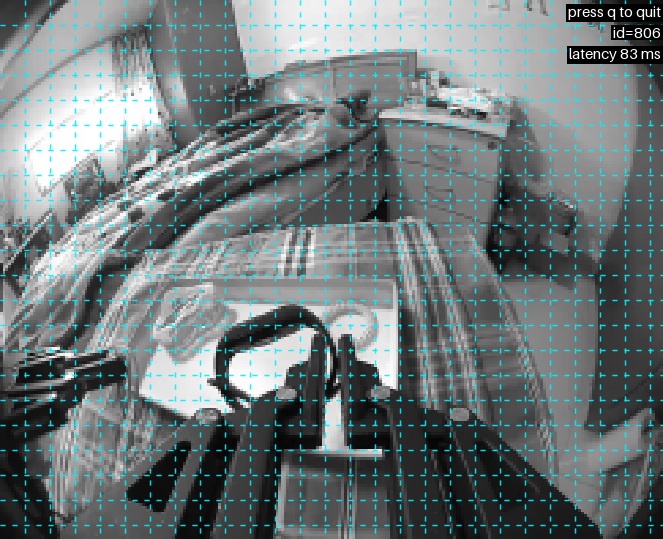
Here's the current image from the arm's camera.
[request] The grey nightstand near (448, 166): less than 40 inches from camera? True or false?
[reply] true
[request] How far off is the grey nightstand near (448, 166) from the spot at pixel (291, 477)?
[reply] 32.0 inches
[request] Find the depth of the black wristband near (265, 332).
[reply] 5.0 inches
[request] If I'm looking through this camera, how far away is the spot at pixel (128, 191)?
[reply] 41.5 inches
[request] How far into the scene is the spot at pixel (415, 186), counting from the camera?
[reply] 31.0 inches
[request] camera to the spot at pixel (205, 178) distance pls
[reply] 22.2 inches
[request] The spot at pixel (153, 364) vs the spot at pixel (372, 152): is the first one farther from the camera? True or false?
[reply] false
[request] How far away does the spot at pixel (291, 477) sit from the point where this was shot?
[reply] 5.8 inches
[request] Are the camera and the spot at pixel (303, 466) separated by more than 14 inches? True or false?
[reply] false
